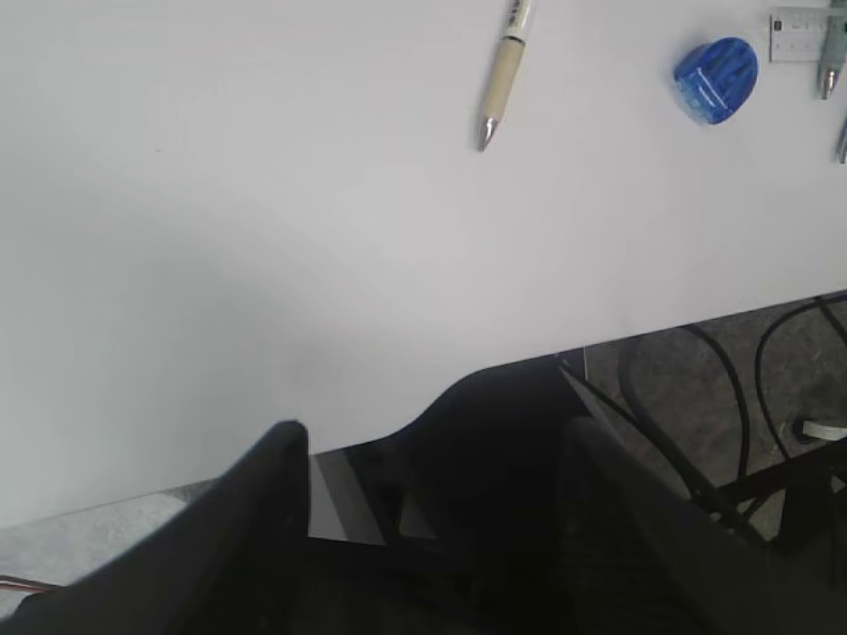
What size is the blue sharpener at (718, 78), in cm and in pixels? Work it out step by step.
Physical span ≈ 3.9 cm
Endpoints: (694, 48), (740, 106)
Apparent span = √((740 - 694)² + (106 - 48)²) = 74 px
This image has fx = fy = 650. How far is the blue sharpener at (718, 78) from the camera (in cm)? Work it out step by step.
Distance = focal length × physical span / apparent span = 650 × 3.9 / 74 = 34.3 cm
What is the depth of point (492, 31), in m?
0.319
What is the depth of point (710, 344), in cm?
125.2
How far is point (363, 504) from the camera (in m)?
0.715
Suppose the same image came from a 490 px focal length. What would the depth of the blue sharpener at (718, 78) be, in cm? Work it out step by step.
Distance = focal length × physical span / apparent span = 490 × 3.9 / 74 = 25.8 cm
